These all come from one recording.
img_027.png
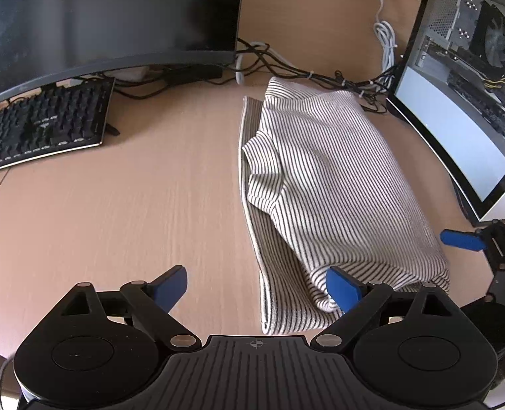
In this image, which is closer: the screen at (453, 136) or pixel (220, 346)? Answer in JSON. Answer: {"value": "pixel (220, 346)"}
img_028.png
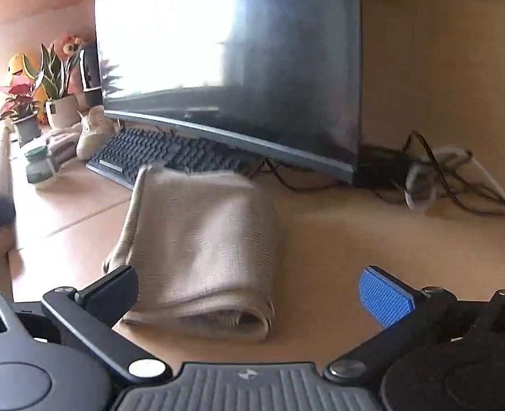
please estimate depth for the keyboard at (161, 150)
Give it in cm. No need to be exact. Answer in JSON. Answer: {"value_cm": 59}
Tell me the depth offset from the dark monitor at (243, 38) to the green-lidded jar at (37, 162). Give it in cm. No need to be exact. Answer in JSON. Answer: {"value_cm": 26}
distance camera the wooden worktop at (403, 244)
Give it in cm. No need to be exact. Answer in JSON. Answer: {"value_cm": 36}
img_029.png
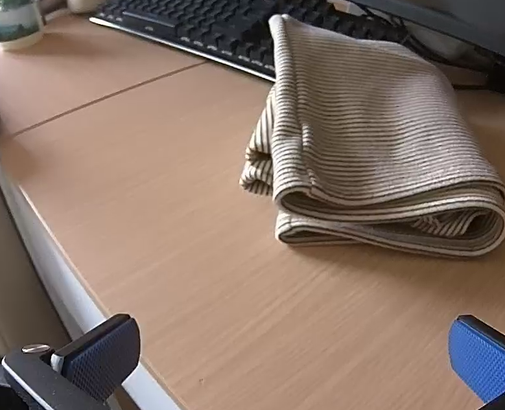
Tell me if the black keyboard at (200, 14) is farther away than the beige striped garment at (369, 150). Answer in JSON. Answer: {"value": true}
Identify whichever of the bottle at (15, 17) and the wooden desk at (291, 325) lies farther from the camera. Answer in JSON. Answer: {"value": "bottle"}
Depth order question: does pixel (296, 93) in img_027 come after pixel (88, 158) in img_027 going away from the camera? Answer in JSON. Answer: {"value": true}
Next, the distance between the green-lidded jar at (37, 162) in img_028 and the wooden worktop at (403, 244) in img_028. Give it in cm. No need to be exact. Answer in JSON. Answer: {"value_cm": 71}
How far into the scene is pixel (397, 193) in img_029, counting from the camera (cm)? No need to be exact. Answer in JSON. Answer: {"value_cm": 29}
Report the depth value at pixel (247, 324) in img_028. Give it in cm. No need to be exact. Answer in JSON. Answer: {"value_cm": 28}
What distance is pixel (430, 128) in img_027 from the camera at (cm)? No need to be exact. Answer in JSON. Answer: {"value_cm": 36}
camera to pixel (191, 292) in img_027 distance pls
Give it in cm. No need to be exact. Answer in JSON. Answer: {"value_cm": 19}
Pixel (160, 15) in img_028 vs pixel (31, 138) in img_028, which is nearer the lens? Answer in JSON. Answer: {"value": "pixel (160, 15) in img_028"}
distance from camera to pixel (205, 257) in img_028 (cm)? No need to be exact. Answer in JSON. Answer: {"value_cm": 31}
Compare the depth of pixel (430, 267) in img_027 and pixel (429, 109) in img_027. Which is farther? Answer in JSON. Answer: {"value": "pixel (429, 109) in img_027"}
